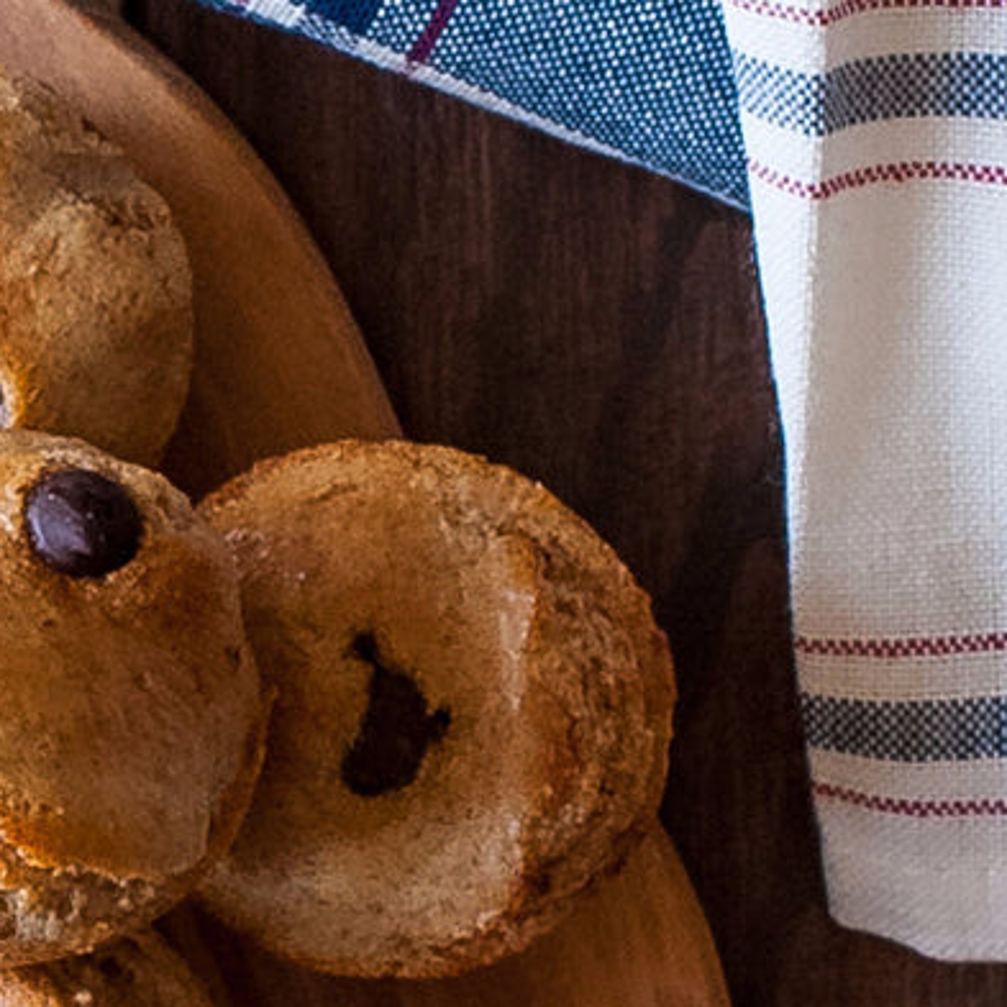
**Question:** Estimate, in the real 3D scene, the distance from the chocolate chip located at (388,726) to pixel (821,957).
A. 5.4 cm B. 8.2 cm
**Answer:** B. 8.2 cm

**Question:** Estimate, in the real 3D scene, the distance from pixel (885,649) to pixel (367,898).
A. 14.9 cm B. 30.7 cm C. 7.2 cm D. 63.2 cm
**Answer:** C. 7.2 cm

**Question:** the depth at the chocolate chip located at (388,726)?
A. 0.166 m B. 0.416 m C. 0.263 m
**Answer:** B. 0.416 m

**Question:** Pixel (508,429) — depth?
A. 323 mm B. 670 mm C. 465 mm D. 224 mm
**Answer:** C. 465 mm

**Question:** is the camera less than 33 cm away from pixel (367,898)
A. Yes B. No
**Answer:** B. No

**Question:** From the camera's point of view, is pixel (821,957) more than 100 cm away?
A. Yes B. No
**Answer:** B. No

